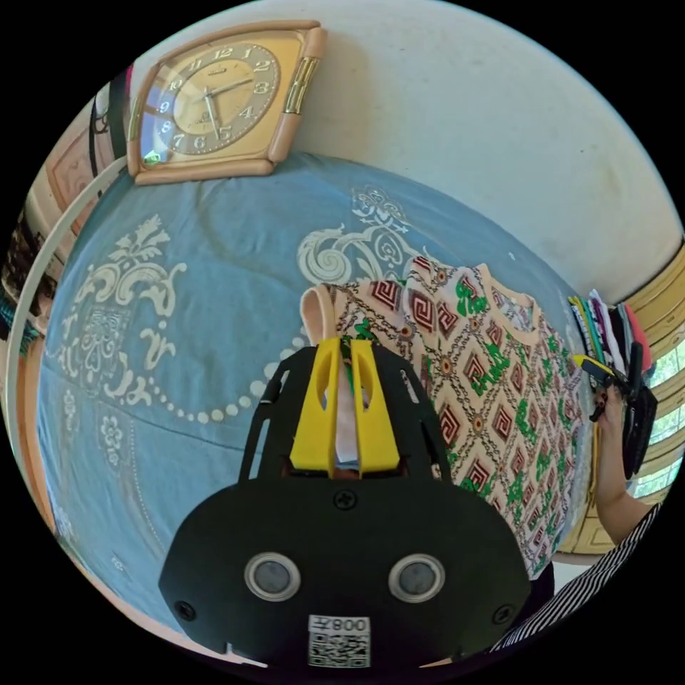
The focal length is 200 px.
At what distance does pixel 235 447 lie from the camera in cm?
15.5

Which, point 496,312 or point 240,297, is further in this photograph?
point 496,312

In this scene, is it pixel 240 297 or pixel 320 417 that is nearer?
pixel 320 417

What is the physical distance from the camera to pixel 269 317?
0.661 ft

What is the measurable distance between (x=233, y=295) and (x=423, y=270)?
254 millimetres

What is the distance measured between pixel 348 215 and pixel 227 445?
0.344 meters

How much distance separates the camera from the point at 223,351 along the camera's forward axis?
18.0 cm

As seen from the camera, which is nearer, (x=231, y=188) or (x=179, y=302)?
(x=179, y=302)

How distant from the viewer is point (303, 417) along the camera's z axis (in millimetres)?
76

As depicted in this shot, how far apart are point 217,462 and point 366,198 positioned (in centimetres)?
44.2

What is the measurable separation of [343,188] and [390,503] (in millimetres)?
422

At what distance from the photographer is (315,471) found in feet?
0.198

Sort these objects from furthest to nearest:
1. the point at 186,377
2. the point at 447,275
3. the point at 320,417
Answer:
the point at 447,275, the point at 186,377, the point at 320,417

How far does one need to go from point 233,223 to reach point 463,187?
56.0 centimetres

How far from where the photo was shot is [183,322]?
176mm

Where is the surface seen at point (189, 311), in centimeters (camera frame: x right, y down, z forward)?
(-17.4, -4.0, 18.1)

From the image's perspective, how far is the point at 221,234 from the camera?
0.714 ft

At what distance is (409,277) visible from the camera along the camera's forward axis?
0.837ft

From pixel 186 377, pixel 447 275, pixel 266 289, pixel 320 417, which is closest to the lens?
pixel 320 417

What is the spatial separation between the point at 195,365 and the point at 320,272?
6.91 inches

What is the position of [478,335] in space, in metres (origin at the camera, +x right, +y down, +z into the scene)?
(0.203, -0.018, 0.266)

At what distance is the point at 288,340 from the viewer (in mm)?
199

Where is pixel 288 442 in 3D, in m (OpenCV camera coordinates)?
(-0.021, 0.035, 0.066)
